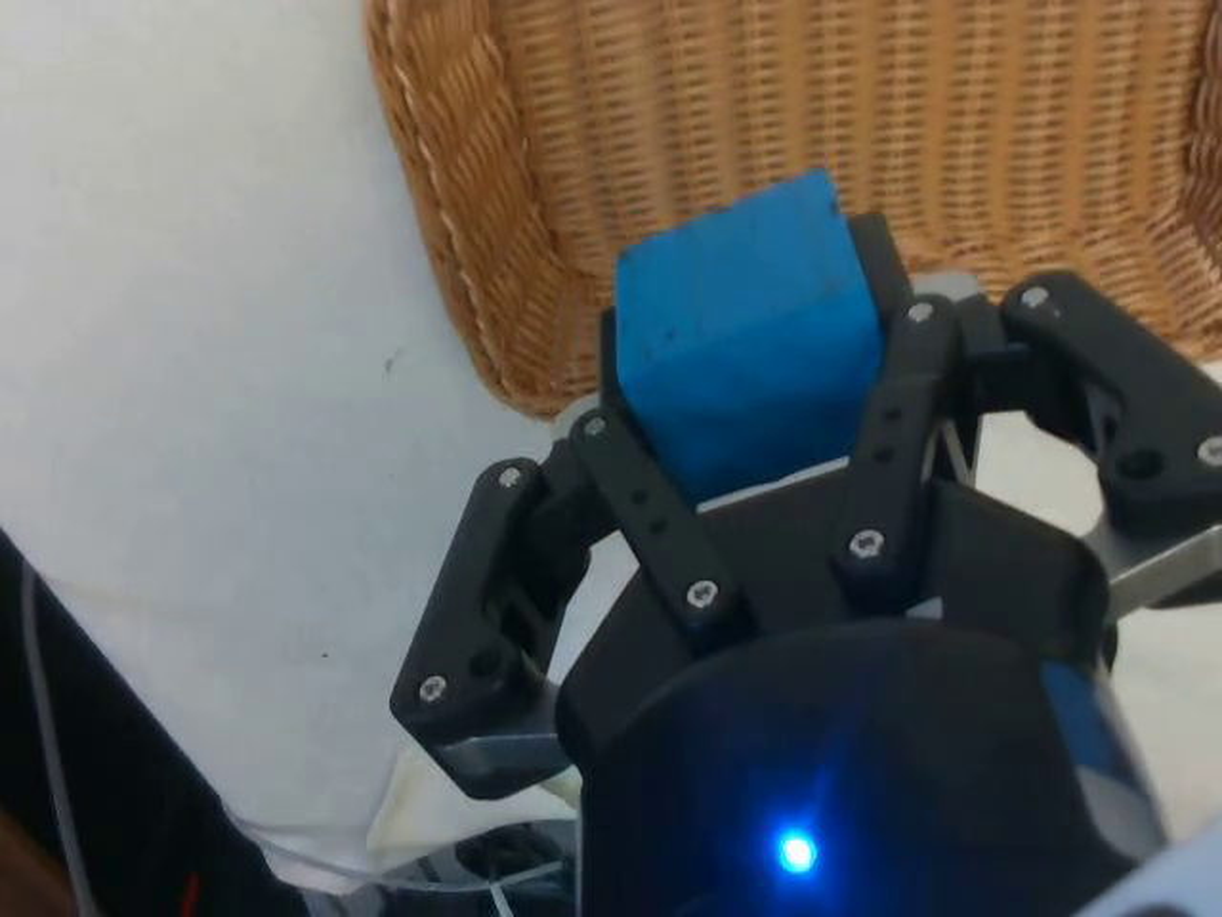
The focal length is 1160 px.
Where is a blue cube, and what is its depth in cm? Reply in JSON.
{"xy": [749, 339], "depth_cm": 17.8}
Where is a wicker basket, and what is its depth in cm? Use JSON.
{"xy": [1024, 134], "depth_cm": 42.1}
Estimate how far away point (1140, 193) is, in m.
0.435
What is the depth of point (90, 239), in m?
0.479
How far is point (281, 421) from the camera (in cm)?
53.8
